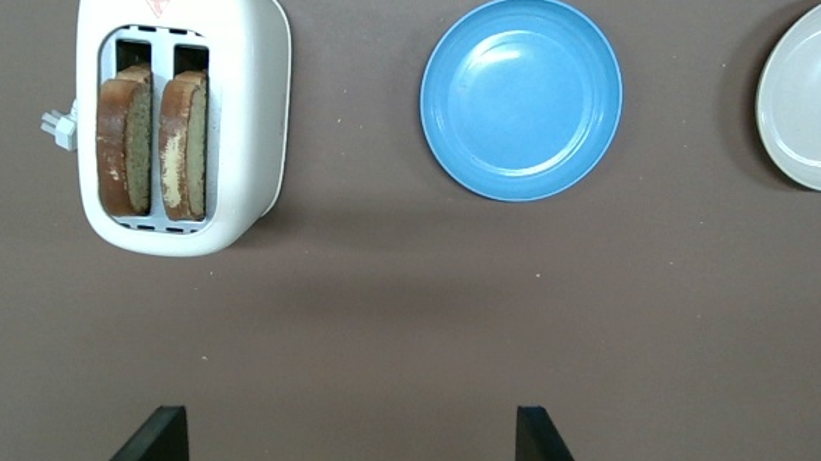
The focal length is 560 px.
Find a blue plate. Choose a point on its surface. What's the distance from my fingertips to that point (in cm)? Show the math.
Where the fingertips would meet: pixel (354, 417), depth ≈ 16.4 cm
Blue plate: pixel (520, 98), depth ≈ 55.6 cm
Ahead = object depth - fingertip depth = 55.6 - 16.4 = 39.2 cm
Right of the fingertips ≈ 14.1 cm
Down from the fingertips ≈ -16.9 cm
Distance = √(ahead² + right² + down²) = √(39.2² + 14.1² + (-16.9)²) = 45.0 cm
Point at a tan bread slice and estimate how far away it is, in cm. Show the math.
Location: (185, 103)
Opposite edges: (182, 72), (182, 219)
Span in the image = 219 - 72 = 147 px
True span ≈ 10.1 cm
Distance = focal length × true span / span in the image = 560 × 10.1 / 147 = 38.5 cm
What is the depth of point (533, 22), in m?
0.536
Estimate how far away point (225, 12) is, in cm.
39.0
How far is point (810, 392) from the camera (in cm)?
64.2
